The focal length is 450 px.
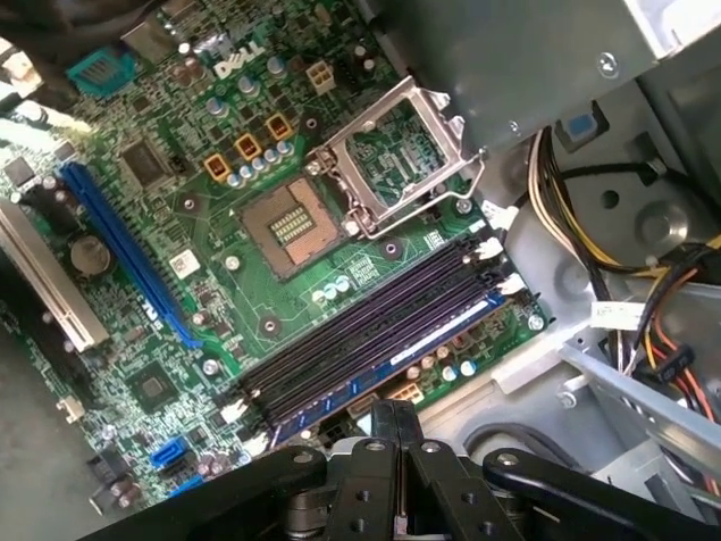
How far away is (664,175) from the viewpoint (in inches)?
9.34

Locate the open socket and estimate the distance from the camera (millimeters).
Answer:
(294, 222), 229 millimeters

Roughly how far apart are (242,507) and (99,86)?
0.213 metres

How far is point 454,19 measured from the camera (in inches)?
6.16

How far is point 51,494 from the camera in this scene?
0.686 feet

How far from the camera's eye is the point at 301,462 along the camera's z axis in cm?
10.4

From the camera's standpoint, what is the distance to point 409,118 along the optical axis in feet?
0.741

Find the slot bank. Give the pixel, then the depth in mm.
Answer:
(372,329), 229 mm

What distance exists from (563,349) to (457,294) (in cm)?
6.4

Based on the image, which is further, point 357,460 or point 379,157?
point 379,157

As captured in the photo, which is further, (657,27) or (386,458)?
(386,458)

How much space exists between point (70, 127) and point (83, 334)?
10.5cm

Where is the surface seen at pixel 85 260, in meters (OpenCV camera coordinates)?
(-0.140, -0.005, 0.227)

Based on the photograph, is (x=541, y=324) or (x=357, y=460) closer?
(x=357, y=460)

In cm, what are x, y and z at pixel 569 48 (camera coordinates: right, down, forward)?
(5.1, -5.4, 10.9)

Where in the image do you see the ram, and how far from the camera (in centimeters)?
(390,359), 22.0 centimeters

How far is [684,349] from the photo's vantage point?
0.212m

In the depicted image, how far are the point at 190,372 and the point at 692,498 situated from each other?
0.249 m

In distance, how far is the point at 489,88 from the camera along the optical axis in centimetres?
16.1

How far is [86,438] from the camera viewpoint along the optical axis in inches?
9.45
